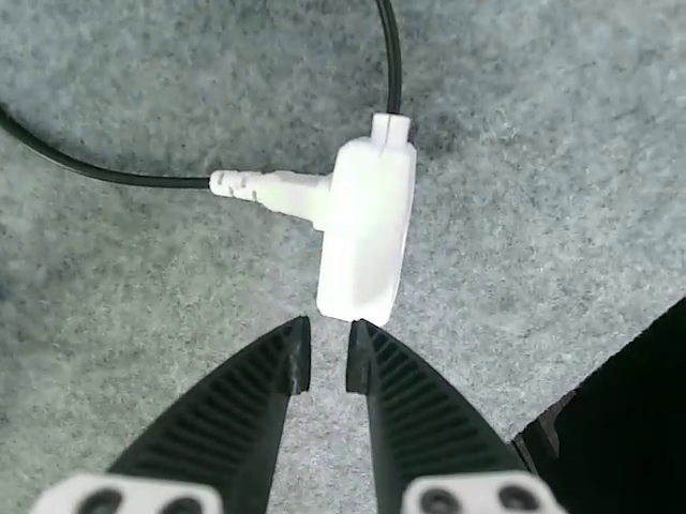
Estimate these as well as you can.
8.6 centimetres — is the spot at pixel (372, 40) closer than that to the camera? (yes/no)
no
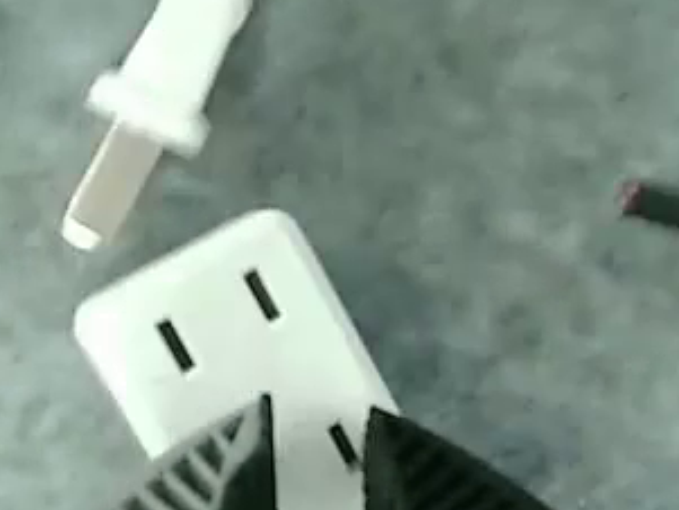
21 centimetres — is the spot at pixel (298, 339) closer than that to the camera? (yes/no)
yes
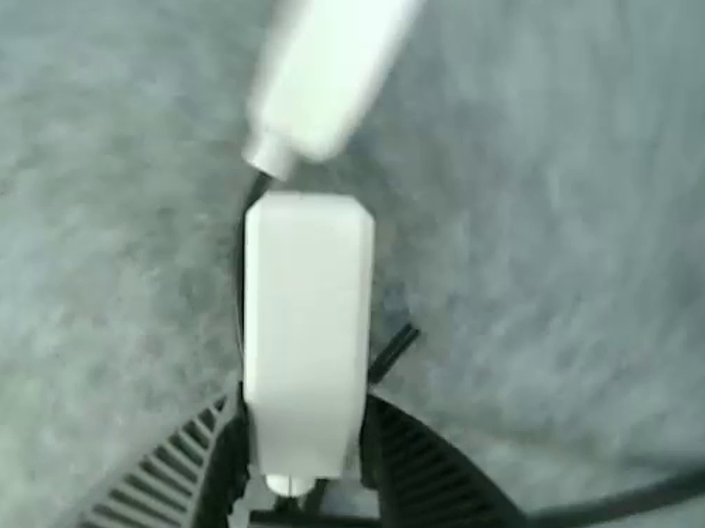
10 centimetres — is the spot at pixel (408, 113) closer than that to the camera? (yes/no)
no
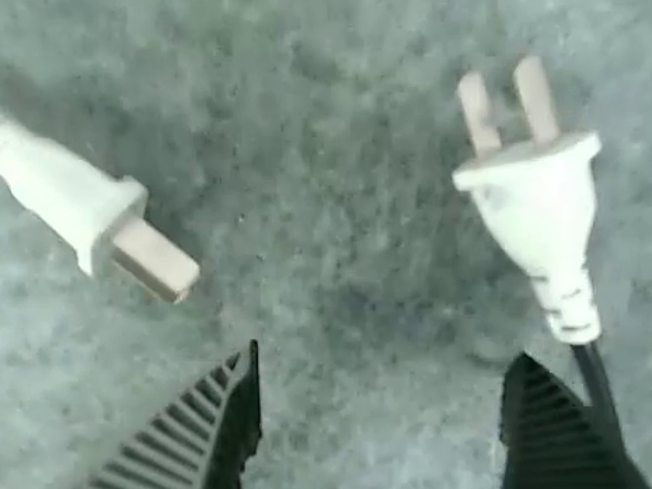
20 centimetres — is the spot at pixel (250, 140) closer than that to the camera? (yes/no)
yes
